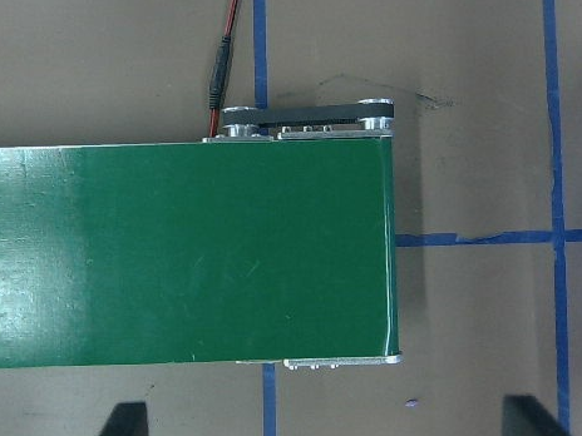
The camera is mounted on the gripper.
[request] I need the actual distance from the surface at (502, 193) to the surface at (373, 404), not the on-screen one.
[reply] The distance is about 200 millimetres.
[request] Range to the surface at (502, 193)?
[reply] Roughly 475 millimetres.
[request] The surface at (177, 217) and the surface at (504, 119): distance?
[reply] Approximately 276 millimetres.
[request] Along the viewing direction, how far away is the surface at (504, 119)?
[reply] I'd say 473 millimetres.
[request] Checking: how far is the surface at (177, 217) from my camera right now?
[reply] That's 398 millimetres.
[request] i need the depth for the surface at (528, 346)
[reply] The camera is 479 millimetres from the surface at (528, 346).
